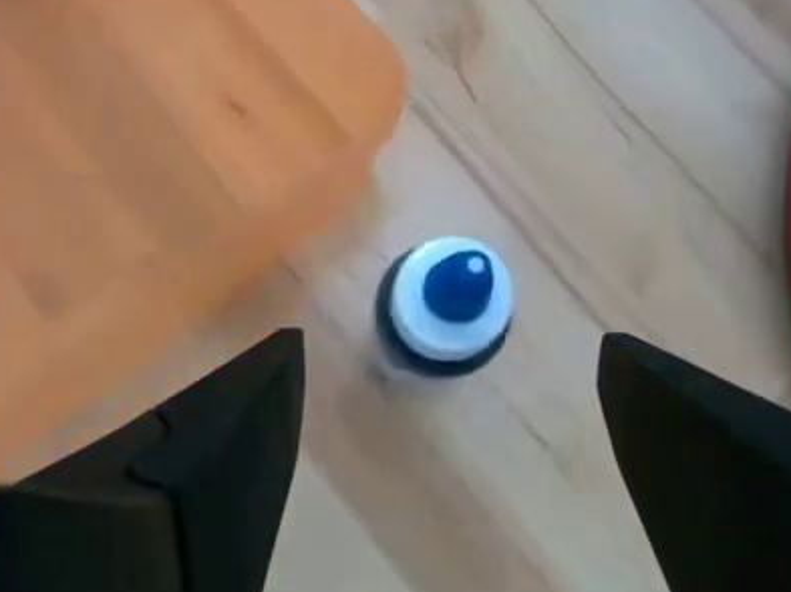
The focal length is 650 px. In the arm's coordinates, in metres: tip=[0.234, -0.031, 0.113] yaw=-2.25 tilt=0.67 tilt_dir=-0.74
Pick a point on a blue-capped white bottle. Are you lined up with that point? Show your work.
Blue-capped white bottle: pixel (447, 303)
Spot straight below the gripper: (404, 409)
Offset right in the image ≈ 0.003 m
Offset up in the image ≈ 0.017 m
Image right, in the arm's axes = (cos(yaw), sin(yaw)) = (cos(-2.25), sin(-2.25)) = (-0.628, -0.778)
Image up, in the arm's axes = (-sin(yaw), cos(yaw)) = (0.778, -0.628)
Move = offset right × image right + offset up × image up = 0.003 × (-0.628, -0.778) + 0.017 × (0.778, -0.628) = (0.011, -0.013) m
New position = tip + move = (0.234, -0.031) + (0.011, -0.013) = (0.245, -0.044) m
Length of the move = √(0.011² + (-0.013)²) = 0.017 m
Lined up (within 0.02 m)? 0.017 < 0.02, so yes
